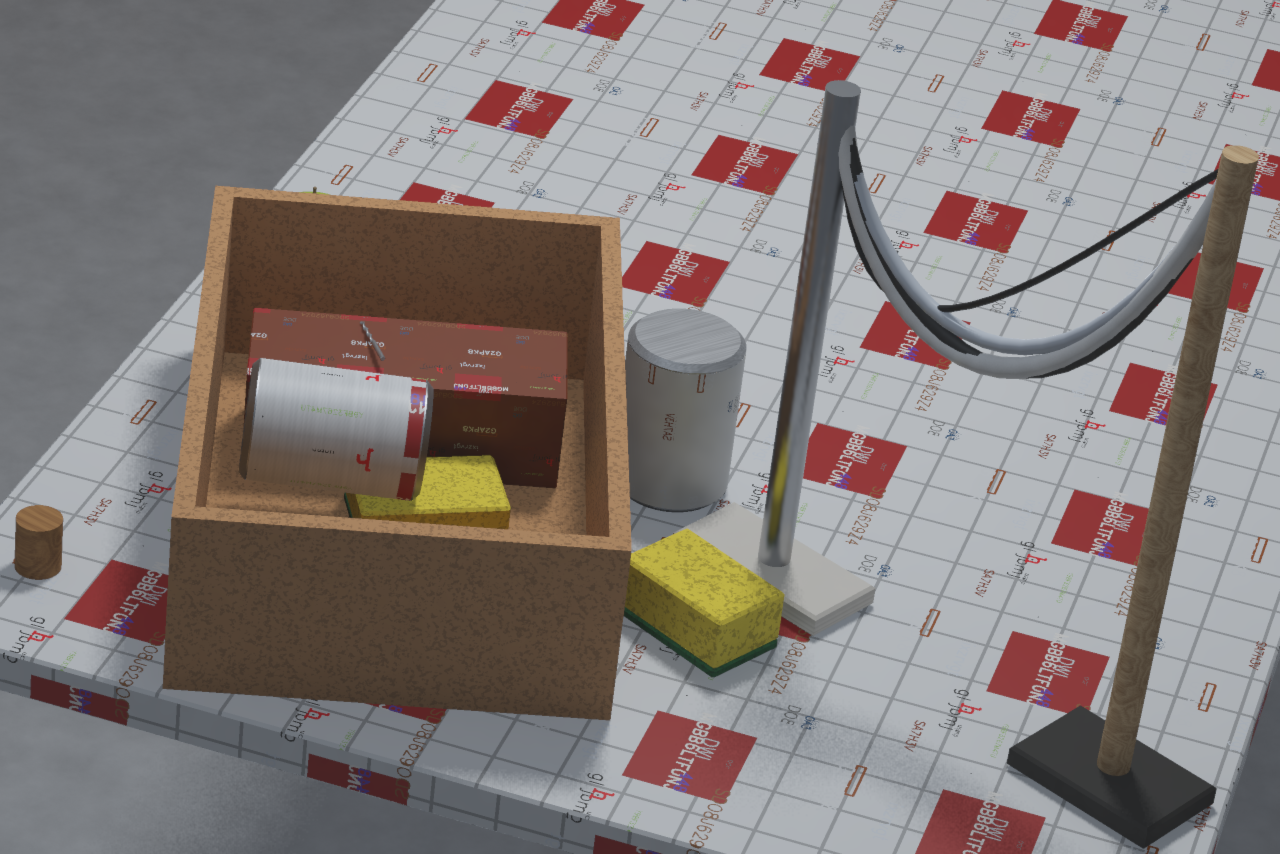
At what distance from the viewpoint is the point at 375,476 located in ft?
8.096

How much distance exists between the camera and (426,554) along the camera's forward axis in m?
2.327

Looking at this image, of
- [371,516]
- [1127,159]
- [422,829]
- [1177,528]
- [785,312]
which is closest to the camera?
[1177,528]

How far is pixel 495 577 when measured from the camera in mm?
2337

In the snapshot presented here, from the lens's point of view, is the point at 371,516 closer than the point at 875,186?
Yes

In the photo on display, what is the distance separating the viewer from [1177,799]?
2.361 meters

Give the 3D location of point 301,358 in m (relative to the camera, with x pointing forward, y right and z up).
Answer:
(2.548, -0.210, 0.042)

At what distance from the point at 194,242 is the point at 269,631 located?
234.5 centimetres

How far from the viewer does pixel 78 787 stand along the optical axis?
3.804 meters

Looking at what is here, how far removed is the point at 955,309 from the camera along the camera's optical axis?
2.346 m

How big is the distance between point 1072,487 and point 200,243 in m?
2.160

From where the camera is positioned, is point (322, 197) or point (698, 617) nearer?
point (698, 617)

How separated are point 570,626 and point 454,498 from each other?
0.619 ft

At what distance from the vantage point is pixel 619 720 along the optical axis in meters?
2.394

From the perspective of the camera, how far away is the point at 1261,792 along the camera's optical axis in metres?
3.988

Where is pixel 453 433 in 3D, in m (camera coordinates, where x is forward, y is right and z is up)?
(2.560, -0.116, -0.004)

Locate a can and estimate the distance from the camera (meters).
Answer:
(336,429), 2.455 meters

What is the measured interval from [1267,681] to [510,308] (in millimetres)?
547
